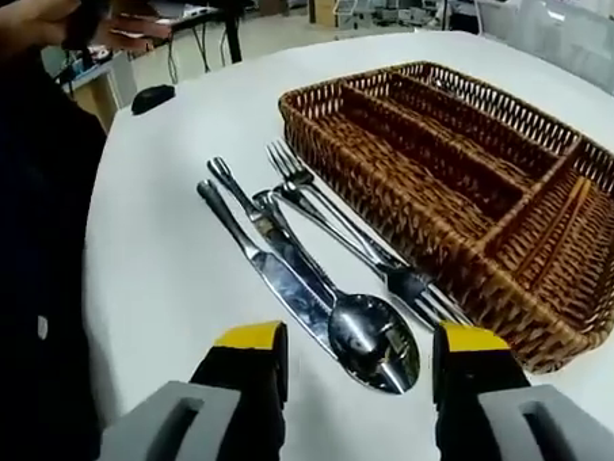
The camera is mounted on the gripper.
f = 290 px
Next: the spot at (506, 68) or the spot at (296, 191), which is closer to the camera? The nearer one is the spot at (296, 191).
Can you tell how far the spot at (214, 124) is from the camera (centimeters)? Looks like 36.9 cm.
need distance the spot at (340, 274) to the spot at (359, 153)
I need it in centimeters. Approximately 13.7 cm.
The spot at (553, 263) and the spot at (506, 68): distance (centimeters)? Straight line: 58.1 cm.
